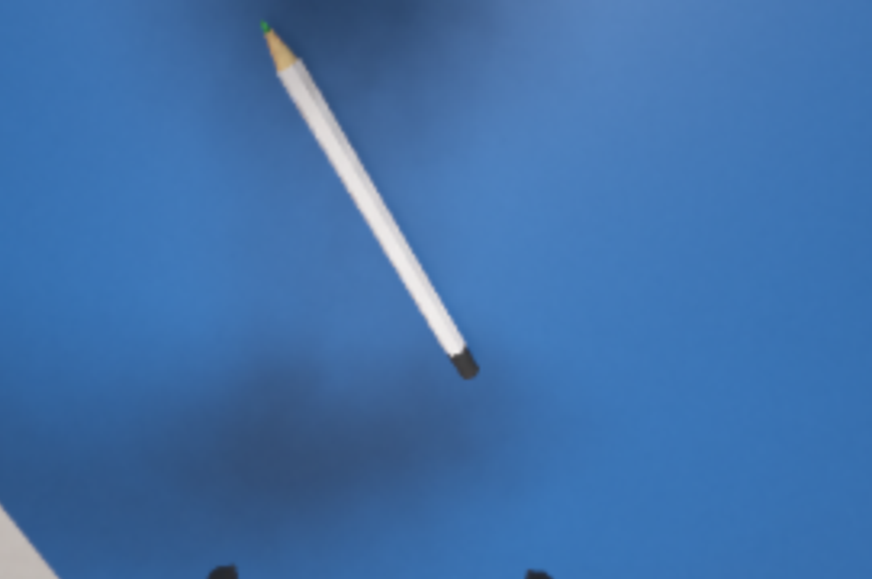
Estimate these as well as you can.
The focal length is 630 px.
- How far away along the pointing direction is the pencil near (x=368, y=201) from the gripper fingertips?
1: 19 centimeters
2: 10 centimeters
- 2
- is the gripper right of the point at (x=46, y=191)
1: No
2: Yes
- 2
- how far do the fingers have to go forward to get to the point at (x=46, y=191)
1: 11 centimeters
2: 20 centimeters
- 1
- For this frame, decide whether the end effector is aligned with the pencil near (x=368, y=201) to within 5 centimeters.
1: No
2: Yes
- 2
